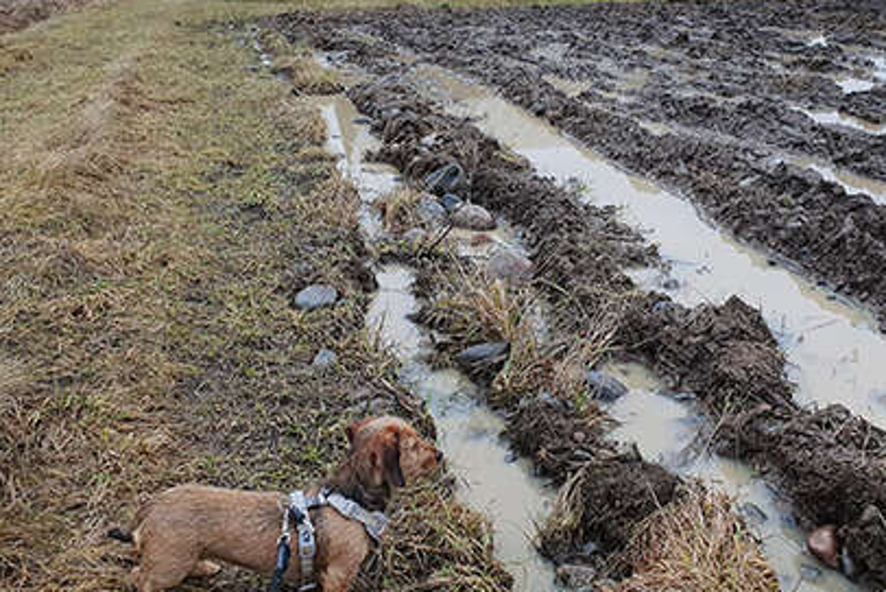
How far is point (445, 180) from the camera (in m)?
6.379
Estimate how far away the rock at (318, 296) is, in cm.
428.9
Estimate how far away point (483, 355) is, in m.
3.883
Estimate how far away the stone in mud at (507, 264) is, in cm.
485.2
